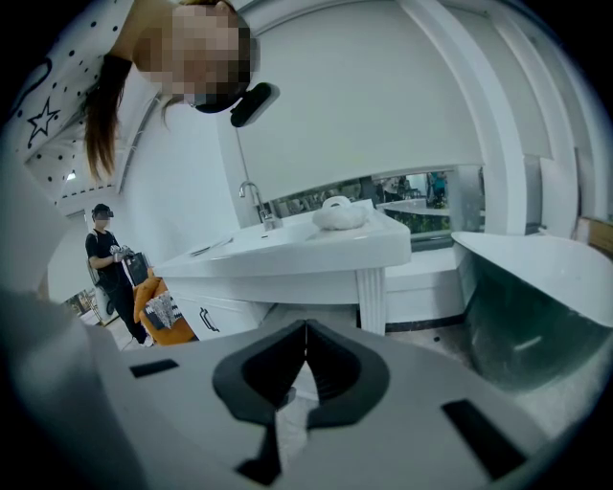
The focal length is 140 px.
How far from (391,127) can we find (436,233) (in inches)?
38.59

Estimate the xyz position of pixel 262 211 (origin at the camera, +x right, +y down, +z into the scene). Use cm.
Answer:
(-22.8, -16.7, 69.0)

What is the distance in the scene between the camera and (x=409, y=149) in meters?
0.585

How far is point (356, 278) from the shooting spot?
0.236 metres

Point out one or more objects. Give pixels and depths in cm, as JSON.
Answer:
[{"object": "white sink counter", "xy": [287, 253], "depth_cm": 21.8}, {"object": "faucet", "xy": [269, 222], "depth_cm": 71.2}]

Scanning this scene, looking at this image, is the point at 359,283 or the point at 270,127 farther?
the point at 270,127

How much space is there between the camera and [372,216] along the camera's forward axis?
1.204 ft

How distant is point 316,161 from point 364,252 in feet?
2.479

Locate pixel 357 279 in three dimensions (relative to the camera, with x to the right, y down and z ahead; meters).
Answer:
(0.084, 0.059, 0.236)

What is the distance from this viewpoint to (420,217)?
118.7 cm

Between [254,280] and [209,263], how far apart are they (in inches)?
4.51

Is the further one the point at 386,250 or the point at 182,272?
the point at 182,272

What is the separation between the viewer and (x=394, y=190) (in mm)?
1205

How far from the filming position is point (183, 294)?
49.8 centimetres

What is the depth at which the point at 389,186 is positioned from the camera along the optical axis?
1.205 m

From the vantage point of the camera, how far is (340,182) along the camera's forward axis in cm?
77.7

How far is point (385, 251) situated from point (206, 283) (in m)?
0.482

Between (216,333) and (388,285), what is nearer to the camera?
(216,333)
